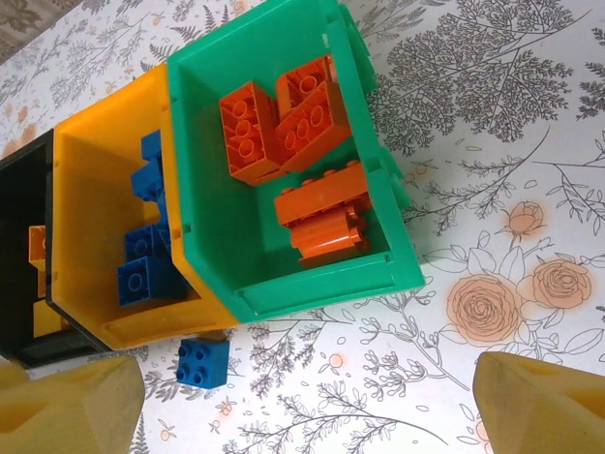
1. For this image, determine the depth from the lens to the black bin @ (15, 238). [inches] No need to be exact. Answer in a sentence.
The range from the camera to the black bin @ (15, 238) is 14 inches.
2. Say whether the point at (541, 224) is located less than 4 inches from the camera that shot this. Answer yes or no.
No.
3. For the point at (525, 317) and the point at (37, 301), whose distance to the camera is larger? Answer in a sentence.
Checking the point at (525, 317) against the point at (37, 301), the farther from the camera turns out to be the point at (37, 301).
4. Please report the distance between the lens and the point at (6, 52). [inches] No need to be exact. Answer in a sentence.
The camera is separated from the point at (6, 52) by 22 inches.
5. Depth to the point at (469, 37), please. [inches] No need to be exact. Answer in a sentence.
The picture puts the point at (469, 37) at a depth of 10 inches.
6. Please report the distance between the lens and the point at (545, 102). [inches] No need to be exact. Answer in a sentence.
From where the picture was taken, the point at (545, 102) is about 9 inches away.
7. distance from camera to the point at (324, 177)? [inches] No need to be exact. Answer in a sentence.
The point at (324, 177) has a depth from the camera of 9 inches.
